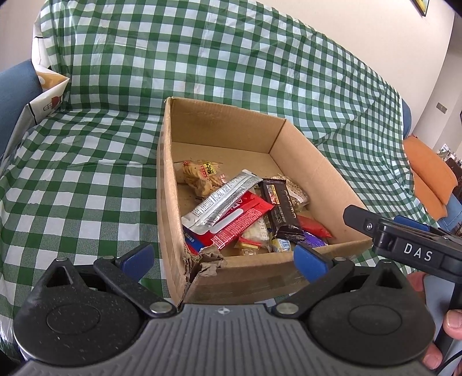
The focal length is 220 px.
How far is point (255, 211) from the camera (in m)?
0.308
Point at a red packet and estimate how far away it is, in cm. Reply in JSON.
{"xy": [242, 221], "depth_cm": 29.3}
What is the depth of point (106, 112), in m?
0.520
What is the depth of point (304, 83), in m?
0.672
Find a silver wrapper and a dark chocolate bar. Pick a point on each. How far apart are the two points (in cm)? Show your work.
Silver wrapper: pixel (222, 200), depth ~ 29.8 cm
Dark chocolate bar: pixel (279, 204), depth ~ 33.0 cm
Gap in the image plane ~ 8.8 cm
Depth gap = 33.0 - 29.8 = 3.2 cm
Total distance = sqrt(gap in the image plane**2 + depth gap**2) = sqrt(8.8**2 + 3.2**2) = 9.4 cm
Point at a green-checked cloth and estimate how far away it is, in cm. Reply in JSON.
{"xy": [87, 188], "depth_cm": 32.6}
